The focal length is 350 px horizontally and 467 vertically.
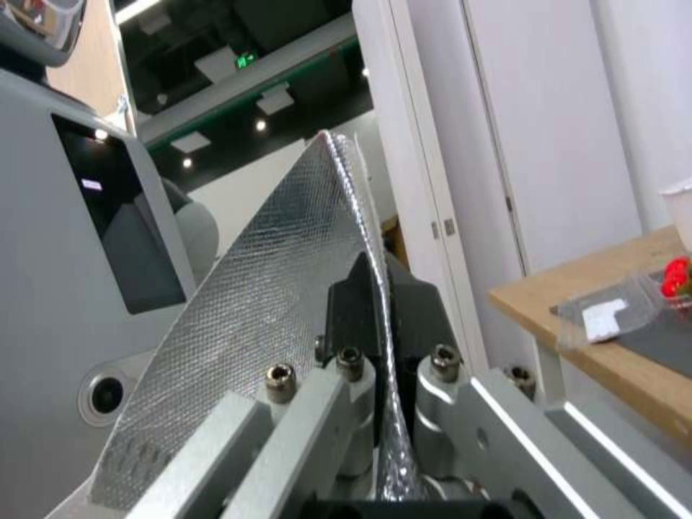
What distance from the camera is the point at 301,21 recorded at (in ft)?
11.811

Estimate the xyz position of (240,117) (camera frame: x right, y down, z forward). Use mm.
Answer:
(-1410, -1445, 4649)

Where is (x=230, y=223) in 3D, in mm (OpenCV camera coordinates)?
(-1128, -282, 3404)

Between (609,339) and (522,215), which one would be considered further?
(522,215)

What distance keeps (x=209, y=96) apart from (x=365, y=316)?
14.036ft

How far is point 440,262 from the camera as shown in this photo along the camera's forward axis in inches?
45.39

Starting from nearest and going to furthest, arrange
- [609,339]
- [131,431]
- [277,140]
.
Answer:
[131,431] → [609,339] → [277,140]

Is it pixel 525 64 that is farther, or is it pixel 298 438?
pixel 525 64

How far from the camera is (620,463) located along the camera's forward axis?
0.211ft

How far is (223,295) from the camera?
0.154m

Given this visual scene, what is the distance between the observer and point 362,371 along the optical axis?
9.2cm

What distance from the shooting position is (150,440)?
0.147 meters

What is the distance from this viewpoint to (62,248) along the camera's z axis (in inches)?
9.90

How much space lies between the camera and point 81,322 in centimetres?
24.7

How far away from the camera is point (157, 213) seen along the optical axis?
1.164 ft

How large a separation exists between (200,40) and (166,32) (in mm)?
319

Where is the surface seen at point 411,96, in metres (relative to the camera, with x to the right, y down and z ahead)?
(0.215, -0.407, 1.143)

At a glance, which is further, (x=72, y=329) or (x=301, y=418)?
(x=72, y=329)

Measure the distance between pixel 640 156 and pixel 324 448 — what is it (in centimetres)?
151.0

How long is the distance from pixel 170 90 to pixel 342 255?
4.535 meters

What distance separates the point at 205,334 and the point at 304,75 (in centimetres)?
431.6

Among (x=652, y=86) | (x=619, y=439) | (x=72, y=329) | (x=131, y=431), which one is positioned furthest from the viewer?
(x=652, y=86)

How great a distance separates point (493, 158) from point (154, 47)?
3410 millimetres
